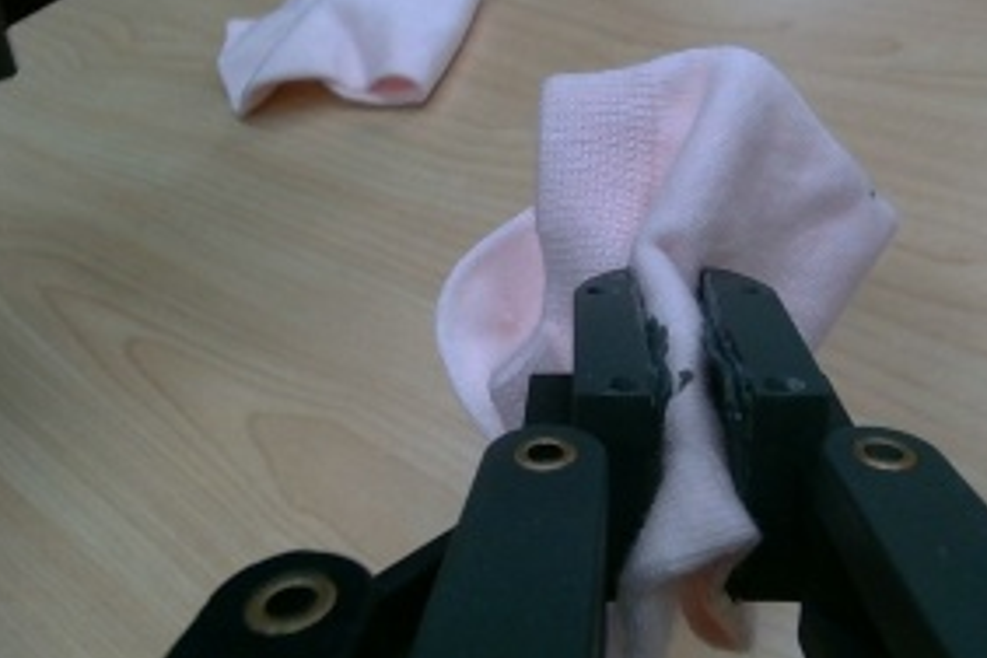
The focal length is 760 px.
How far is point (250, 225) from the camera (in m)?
0.26
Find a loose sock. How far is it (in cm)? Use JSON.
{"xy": [355, 22], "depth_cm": 30.1}
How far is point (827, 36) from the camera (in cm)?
28.0
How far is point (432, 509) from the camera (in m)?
0.18
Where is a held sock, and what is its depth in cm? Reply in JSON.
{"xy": [708, 173], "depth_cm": 9.2}
